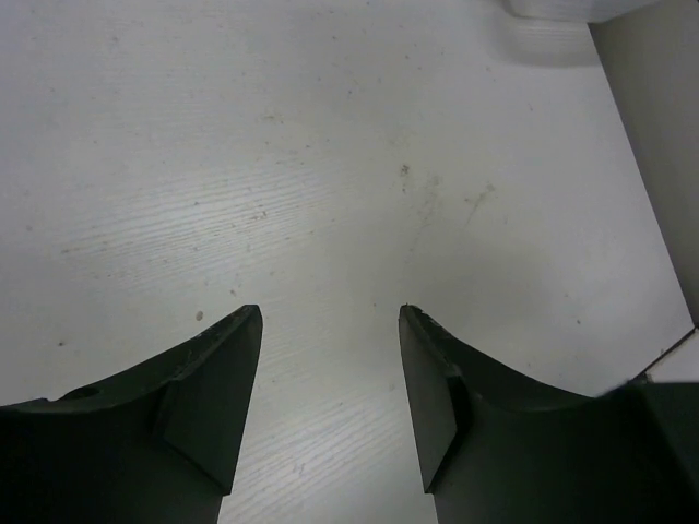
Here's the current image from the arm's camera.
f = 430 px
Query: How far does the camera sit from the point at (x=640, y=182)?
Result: Around 54.1 cm
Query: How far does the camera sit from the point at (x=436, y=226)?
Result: Around 35.9 cm
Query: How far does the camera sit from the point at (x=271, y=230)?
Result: Around 28.7 cm
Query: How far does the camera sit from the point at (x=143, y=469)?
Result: Around 6.7 cm
